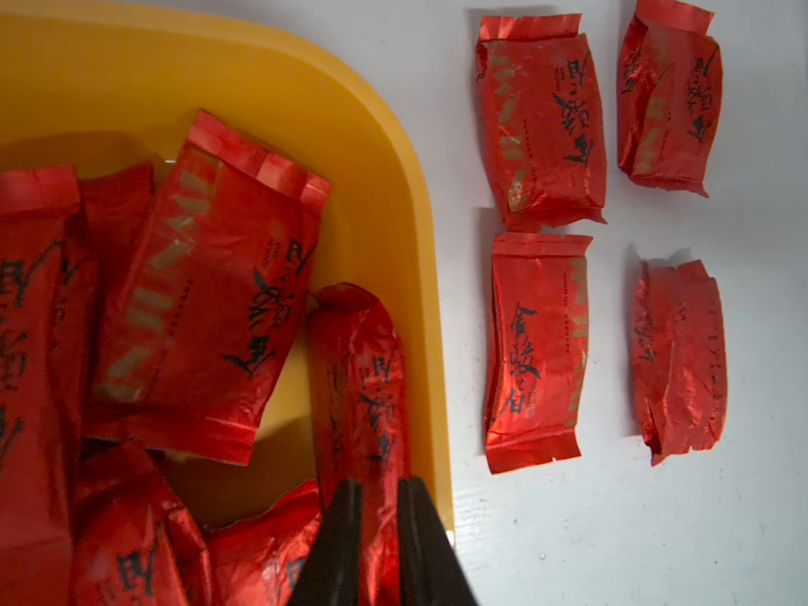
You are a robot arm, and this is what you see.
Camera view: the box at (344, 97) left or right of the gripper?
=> Pretty sure it's left.
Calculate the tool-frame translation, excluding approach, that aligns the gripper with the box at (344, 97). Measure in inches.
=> The gripper should go 0.4in to the left and 3.2in up.
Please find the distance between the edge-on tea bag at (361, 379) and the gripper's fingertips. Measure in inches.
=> The gap is 1.1in.
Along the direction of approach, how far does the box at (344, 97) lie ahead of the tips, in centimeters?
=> 5.4cm ahead.
